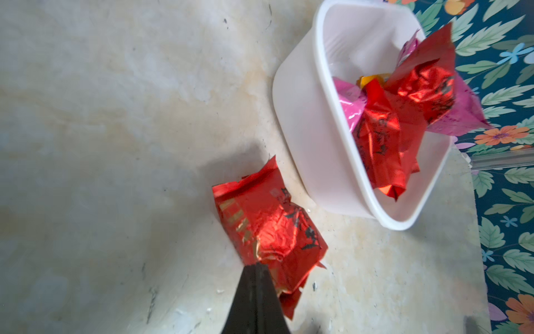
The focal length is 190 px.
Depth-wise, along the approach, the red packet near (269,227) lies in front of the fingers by 0.9 inches.
